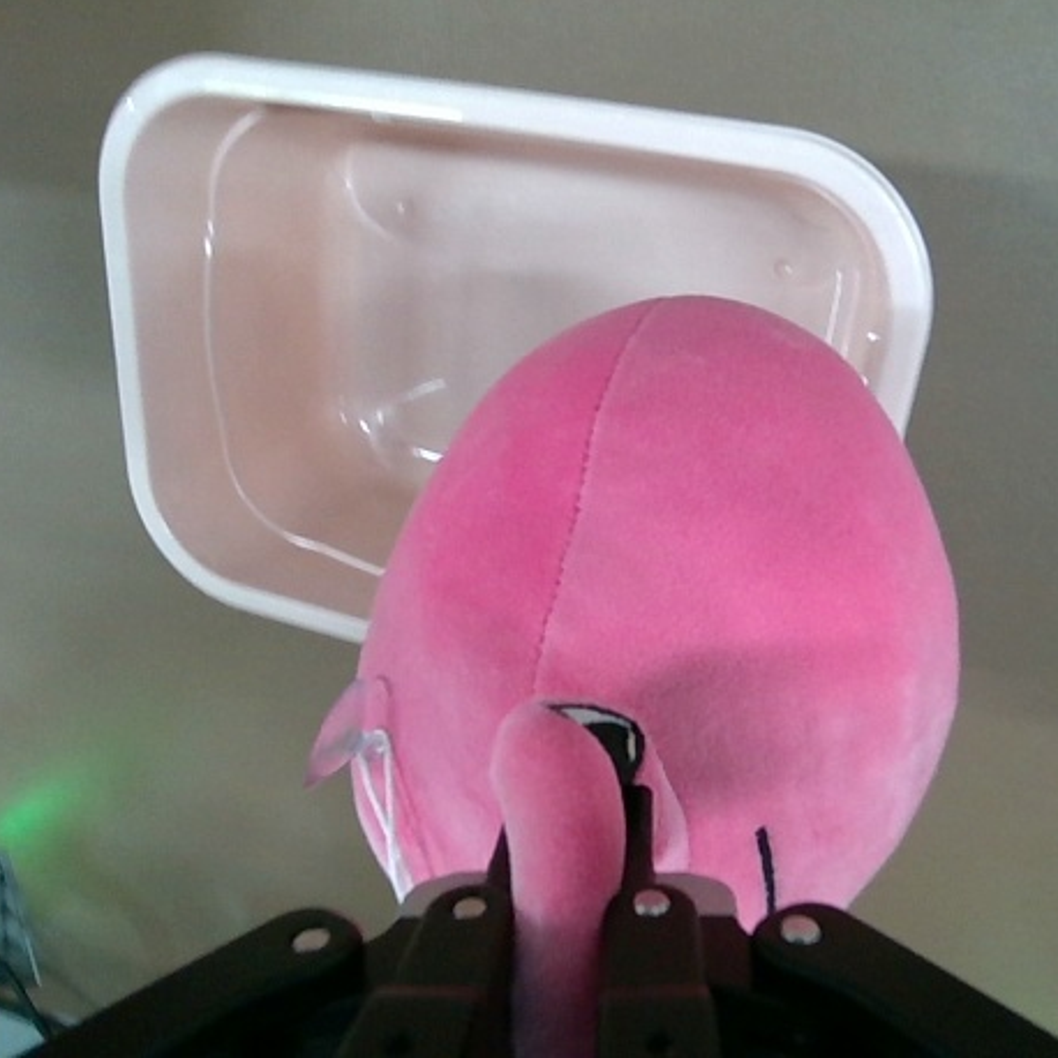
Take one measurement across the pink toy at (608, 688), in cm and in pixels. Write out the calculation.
Actual size ≈ 14.0 cm
Edge pixels: (381, 860), (909, 463)
Size in the image = √((909 − 381)² + (860 − 463)²) = 661 px
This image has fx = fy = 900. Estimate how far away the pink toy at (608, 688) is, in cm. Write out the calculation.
Depth = focal length × actual size ÷ size in the image = 900 × 14.0 ÷ 661 = 19.1 cm
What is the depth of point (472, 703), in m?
0.158
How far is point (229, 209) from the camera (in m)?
0.407
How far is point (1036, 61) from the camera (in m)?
0.380
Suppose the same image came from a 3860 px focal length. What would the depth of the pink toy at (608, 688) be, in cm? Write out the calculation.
Depth = focal length × actual size ÷ size in the image = 3860 × 14.0 ÷ 661 = 81.8 cm
